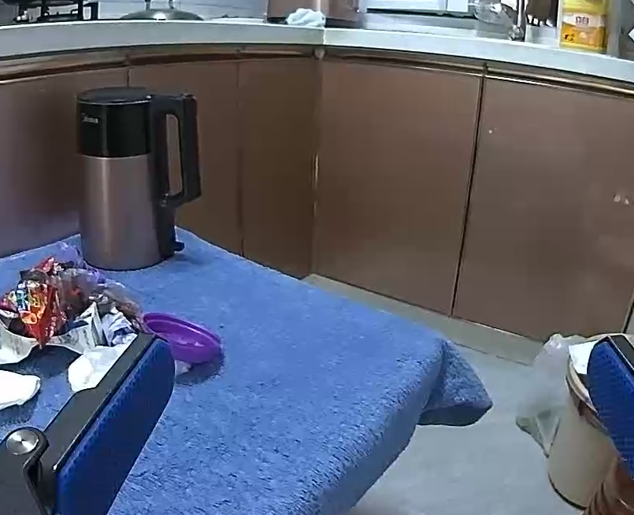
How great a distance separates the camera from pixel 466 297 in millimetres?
1203

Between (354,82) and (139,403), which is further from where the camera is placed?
(354,82)

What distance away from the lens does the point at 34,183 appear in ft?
2.205

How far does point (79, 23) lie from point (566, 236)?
1.068 metres

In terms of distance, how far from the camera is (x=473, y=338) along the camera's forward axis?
123.2cm

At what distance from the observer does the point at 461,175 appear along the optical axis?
109.7cm

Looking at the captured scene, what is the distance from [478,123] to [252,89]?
0.520m

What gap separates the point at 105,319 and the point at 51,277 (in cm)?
7.2

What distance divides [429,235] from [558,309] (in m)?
0.375

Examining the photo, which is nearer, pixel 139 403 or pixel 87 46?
pixel 139 403

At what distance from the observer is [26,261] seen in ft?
2.119

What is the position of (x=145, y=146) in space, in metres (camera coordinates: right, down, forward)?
(-0.232, -0.141, 0.610)

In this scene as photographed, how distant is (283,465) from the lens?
35.8 centimetres

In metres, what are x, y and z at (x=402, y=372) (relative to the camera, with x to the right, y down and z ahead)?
(0.083, 0.116, 0.472)

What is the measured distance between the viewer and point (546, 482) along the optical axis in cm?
83.5

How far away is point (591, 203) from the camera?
944mm

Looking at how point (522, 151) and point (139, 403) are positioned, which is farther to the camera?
point (522, 151)

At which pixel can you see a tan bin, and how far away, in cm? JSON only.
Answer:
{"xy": [592, 442], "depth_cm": 68.2}
